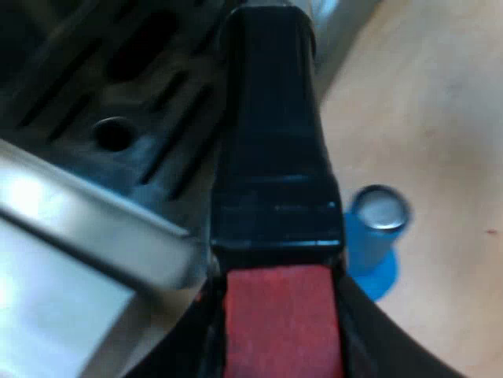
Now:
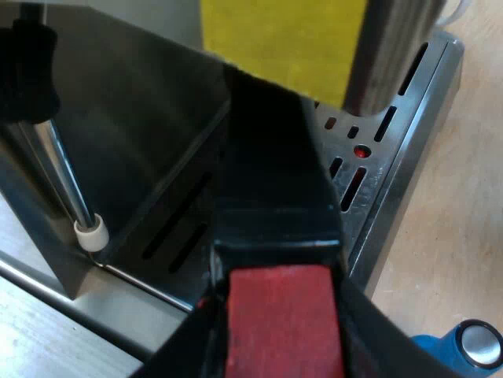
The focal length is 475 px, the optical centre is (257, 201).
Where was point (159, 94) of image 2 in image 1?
out of view
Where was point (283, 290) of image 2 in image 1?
moved
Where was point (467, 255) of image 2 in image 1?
[402, 134]
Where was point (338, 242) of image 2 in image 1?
on the gripper
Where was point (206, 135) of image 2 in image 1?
out of view
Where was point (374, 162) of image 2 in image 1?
hidden
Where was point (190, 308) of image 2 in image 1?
on the gripper
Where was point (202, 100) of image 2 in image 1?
out of view
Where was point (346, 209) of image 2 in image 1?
hidden
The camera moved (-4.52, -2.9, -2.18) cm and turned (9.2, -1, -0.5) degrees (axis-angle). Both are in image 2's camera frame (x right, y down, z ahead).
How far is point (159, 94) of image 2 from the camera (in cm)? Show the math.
In image 1: out of view, so can't triangulate
Depth by eye ≈ 23.7 cm
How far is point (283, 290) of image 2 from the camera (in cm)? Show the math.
In image 1: it moved, so can't triangulate
Depth by eye ≈ 8.4 cm
